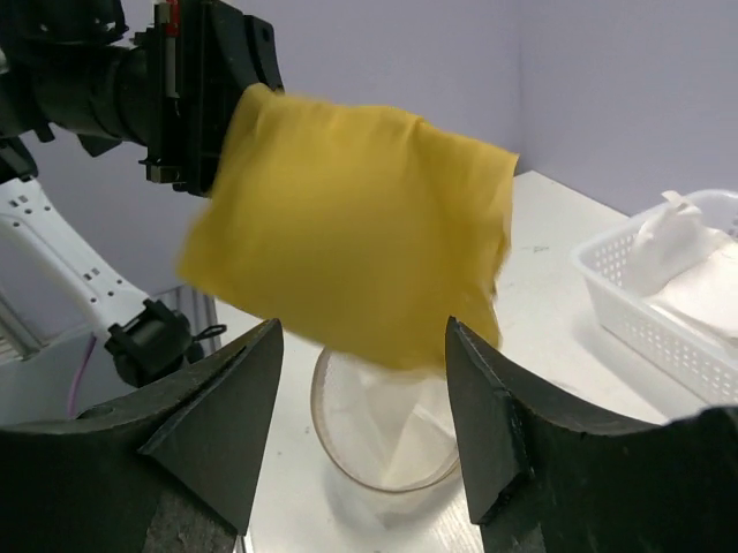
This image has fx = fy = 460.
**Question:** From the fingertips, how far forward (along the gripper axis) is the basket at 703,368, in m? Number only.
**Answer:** 0.129

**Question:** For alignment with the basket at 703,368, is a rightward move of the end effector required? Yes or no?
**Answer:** Yes

